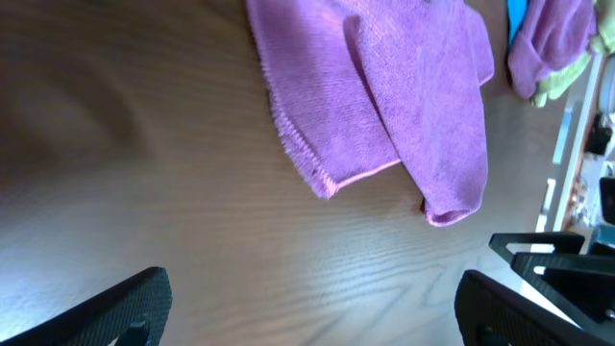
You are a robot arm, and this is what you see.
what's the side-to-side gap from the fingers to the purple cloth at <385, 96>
Right: 5.3 centimeters
